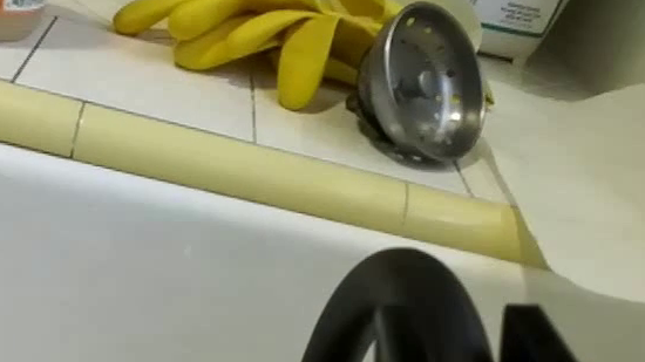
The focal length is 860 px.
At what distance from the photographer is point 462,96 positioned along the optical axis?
452 mm

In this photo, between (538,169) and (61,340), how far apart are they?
10.30 inches

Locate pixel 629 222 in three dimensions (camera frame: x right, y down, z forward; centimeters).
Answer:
(15.4, 2.1, 43.8)

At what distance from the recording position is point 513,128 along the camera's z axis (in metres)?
0.52

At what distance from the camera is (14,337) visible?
37.1cm

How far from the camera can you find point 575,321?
0.40m

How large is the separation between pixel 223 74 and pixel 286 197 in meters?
0.11

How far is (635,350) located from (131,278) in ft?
0.78

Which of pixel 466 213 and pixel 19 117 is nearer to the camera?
pixel 19 117

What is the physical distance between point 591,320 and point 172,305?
195 mm

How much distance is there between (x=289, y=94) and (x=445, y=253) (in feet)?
0.38

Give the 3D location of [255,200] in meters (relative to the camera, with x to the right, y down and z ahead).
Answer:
(-0.030, 0.009, 0.386)

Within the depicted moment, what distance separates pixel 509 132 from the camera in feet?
1.67

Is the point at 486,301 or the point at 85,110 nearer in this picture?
the point at 85,110

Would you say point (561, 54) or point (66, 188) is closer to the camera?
point (66, 188)

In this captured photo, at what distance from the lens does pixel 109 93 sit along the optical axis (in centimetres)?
39.4

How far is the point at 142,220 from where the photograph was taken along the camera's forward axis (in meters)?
0.37

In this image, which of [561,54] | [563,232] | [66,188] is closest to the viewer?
[66,188]

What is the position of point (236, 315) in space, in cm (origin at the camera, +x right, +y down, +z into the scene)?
(-3.9, 6.2, 38.7)

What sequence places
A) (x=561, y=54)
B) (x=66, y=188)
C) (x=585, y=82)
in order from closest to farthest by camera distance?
(x=66, y=188) → (x=585, y=82) → (x=561, y=54)

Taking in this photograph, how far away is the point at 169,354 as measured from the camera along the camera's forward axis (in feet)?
1.27

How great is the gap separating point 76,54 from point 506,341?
0.32m

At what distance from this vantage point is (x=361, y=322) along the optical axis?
198mm
